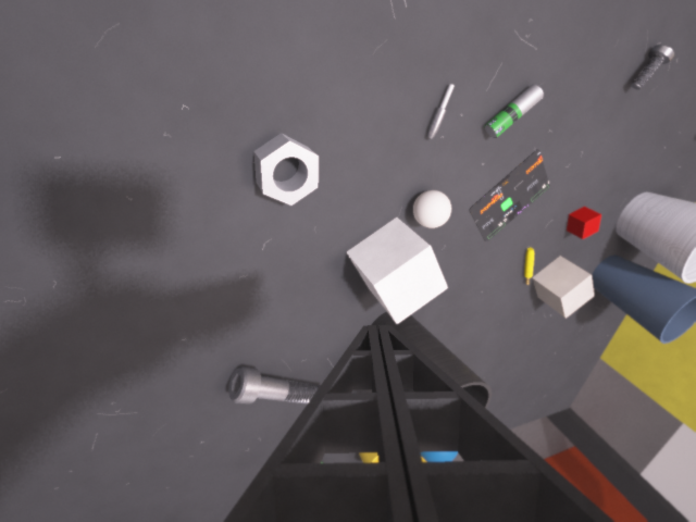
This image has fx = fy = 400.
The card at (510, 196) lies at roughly thirty-nine centimetres from the camera.
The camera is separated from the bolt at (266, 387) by thirty-six centimetres.
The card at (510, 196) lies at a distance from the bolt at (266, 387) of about twenty-nine centimetres.
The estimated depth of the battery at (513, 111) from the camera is thirty-three centimetres.
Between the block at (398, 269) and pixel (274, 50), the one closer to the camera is pixel (274, 50).
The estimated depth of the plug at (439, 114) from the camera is thirty-one centimetres.
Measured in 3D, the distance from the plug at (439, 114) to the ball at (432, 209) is seven centimetres.
